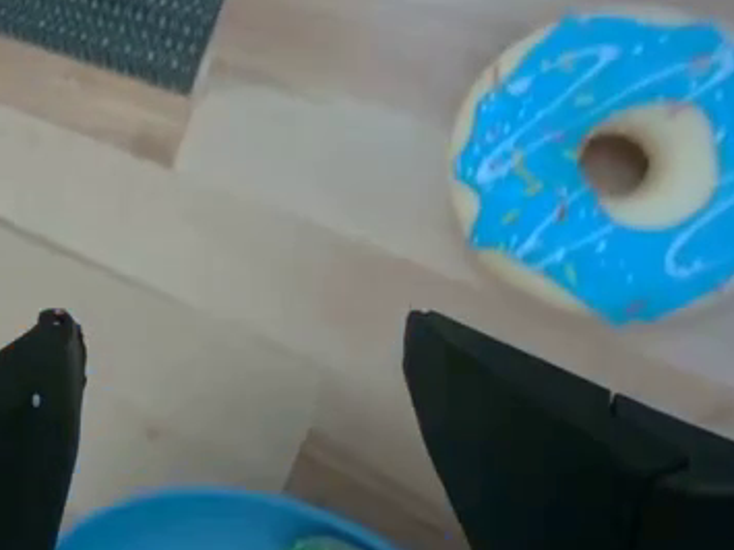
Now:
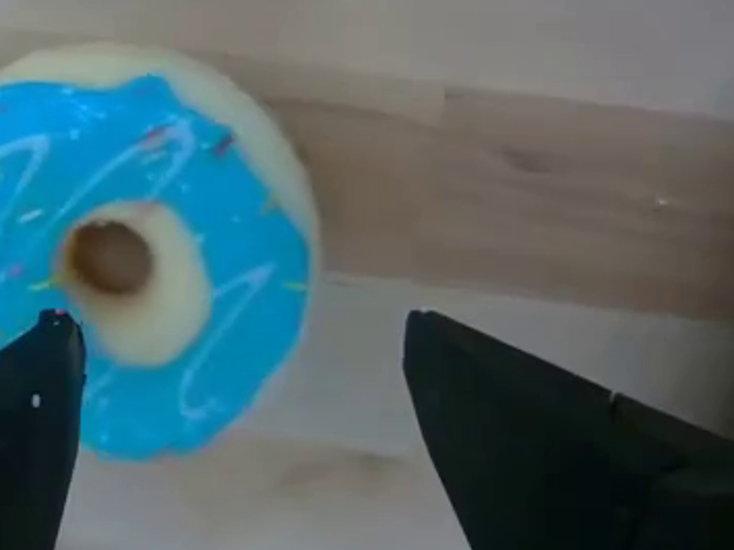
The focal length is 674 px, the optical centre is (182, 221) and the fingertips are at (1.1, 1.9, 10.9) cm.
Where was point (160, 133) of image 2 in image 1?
[707, 57]
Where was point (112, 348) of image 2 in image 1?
[611, 214]
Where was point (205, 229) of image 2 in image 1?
[727, 129]
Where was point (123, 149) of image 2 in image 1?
[674, 64]
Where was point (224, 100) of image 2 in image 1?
out of view
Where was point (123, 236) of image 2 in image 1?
[618, 151]
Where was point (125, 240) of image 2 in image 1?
[618, 155]
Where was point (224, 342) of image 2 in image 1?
[719, 221]
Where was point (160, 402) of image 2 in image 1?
[649, 258]
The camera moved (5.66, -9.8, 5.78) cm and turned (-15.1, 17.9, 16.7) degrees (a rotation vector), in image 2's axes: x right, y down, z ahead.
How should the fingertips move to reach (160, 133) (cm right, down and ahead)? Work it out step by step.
In image 1: (707, 57)
Lens distortion: small
With the camera's turn undone = (707, 57) rotated by (15.1, -17.9, -16.7) degrees = (384, -217)
Parallax in y = -217 - 133 = -350 px
Pixels from centre = -217 - 221 = -438 px
Depth = (focal length · move down - pixels from centre · move ahead) / parallax = (674 · (-9.8) - (-438) · 5.78) / (-350) = (-6605.2 - (-2531.64)) / (-350) = -4073.56 / (-350) = 11.6 cm
Right of the camera = (x - centre x) · depth / focal length = (160 - 182) · 11.6 / 674 = -0.4 cm
Down from the camera = (y - centre y) · depth / focal length = (133 - 221) · 11.6 / 674 = -1.5 cm
From the fingertips = (right, down, depth) - fingertips = (-0.4, -1.5, 11.6) - (1.1, 1.9, 10.9) = (-1.5, -3.4, 0.7) cm
Between the fingers? no
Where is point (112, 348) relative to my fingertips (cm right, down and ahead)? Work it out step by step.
In image 1: (611, 214)
Lens distortion: small
With the camera's turn undone = (611, 214) rotated by (15.1, -17.9, -16.7) degrees = (332, -41)
Parallax in y = -41 - 348 = -389 px
Pixels from centre = -41 - 221 = -262 px
Depth = (focal length · move down - pixels from centre · move ahead) / parallax = (674 · (-9.8) - (-262) · 5.78) / (-389) = (-6605.2 - (-1514.36)) / (-389) = -5090.84 / (-389) = 13.1 cm
Right of the camera = (x - centre x) · depth / focal length = (112 - 182) · 13.1 / 674 = -1.4 cm
Down from the camera = (y - centre y) · depth / focal length = (348 - 221) · 13.1 / 674 = 2.5 cm
From the fingertips = (right, down, depth) - fingertips = (-1.4, 2.5, 13.1) - (1.1, 1.9, 10.9) = (-2.5, 0.6, 2.2) cm
Between the fingers? no
